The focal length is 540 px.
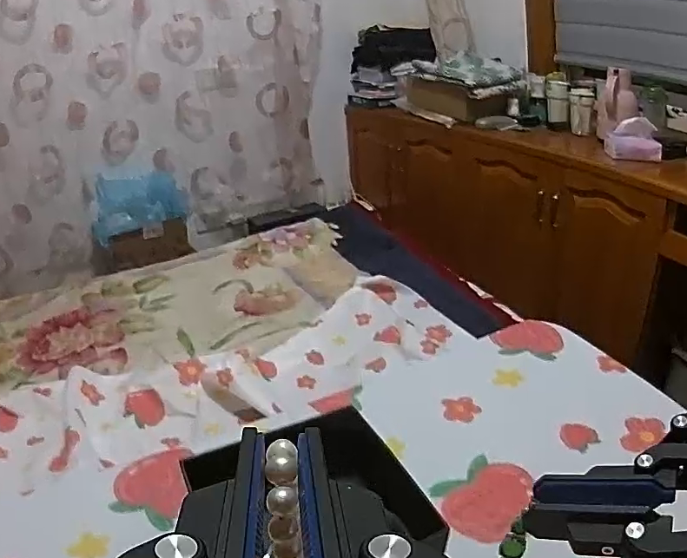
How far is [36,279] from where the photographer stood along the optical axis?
1897 mm

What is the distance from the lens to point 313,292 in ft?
4.10

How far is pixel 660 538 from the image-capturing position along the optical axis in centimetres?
14.6

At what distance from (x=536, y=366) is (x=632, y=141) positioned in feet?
3.80

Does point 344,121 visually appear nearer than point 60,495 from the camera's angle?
No

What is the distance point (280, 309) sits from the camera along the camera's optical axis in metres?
1.19

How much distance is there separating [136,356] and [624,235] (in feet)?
4.13

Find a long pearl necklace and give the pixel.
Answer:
(287, 534)

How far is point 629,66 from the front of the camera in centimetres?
158.2

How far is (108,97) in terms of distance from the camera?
6.024 feet

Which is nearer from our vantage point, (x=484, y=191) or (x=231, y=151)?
(x=484, y=191)

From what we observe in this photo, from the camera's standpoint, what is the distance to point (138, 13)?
5.787 feet

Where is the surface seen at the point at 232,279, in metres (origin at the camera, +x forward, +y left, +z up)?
(1.325, 0.279, -0.001)

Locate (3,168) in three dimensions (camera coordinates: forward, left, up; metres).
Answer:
(1.691, 1.262, 0.440)

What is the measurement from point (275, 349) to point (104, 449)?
0.36 metres

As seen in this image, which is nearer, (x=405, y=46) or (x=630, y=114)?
(x=630, y=114)

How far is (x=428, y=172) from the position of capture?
200.7 centimetres

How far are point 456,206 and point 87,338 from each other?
4.395 feet
